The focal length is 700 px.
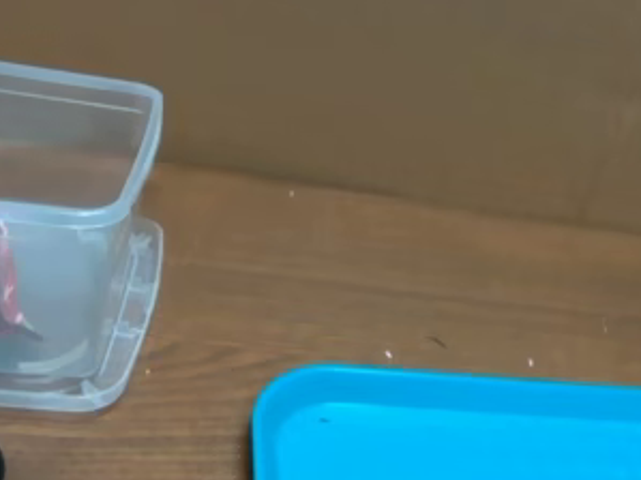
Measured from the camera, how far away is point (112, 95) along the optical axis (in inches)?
16.90

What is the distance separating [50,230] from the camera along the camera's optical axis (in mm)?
284

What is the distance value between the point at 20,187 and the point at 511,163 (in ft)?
1.32

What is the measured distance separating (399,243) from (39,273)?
313 millimetres

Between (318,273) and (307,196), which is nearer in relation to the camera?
(318,273)

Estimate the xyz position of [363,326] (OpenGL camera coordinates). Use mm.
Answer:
(27, -56, -442)

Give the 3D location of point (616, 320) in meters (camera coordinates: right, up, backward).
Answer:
(0.220, -0.060, -0.510)

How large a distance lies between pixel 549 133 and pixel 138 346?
413 mm

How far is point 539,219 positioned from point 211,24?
342mm

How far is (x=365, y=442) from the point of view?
0.34 metres

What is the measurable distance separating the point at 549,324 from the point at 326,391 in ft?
0.65

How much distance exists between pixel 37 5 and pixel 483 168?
385 millimetres

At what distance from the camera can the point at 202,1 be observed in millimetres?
539

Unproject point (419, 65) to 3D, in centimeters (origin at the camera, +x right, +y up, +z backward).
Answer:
(8.1, 14.2, -57.4)

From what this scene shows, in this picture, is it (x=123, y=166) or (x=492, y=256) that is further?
(x=492, y=256)

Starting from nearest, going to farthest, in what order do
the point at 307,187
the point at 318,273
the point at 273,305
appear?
the point at 273,305 < the point at 318,273 < the point at 307,187

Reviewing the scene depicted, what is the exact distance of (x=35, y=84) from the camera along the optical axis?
0.43m

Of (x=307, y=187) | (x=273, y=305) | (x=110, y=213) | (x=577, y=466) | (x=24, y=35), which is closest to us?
(x=110, y=213)

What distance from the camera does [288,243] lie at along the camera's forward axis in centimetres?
52.0

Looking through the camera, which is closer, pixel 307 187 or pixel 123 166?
pixel 123 166

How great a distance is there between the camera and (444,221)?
0.61m

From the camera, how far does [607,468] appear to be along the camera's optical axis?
0.36 meters

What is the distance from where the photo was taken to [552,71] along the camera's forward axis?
58.5 centimetres
